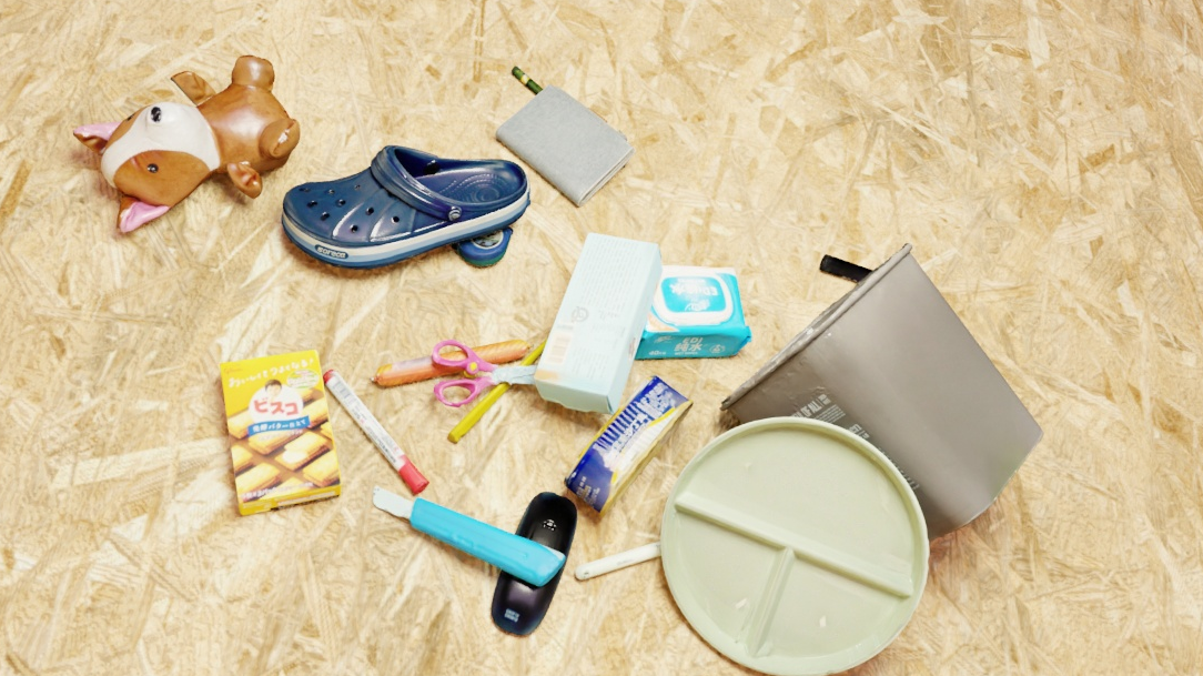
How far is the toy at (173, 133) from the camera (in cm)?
100.4
